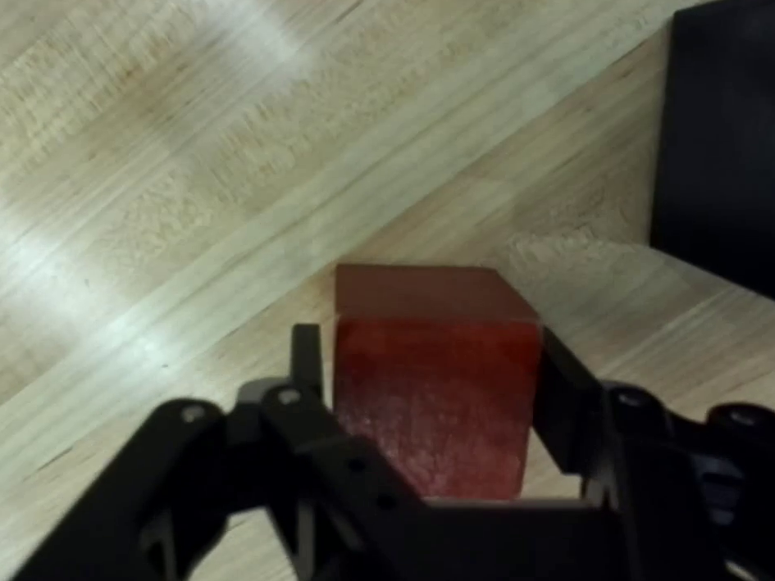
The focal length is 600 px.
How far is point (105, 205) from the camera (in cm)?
19.3
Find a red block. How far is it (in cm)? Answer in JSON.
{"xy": [435, 410], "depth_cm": 15.0}
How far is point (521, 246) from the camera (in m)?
0.188
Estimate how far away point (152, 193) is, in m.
0.191
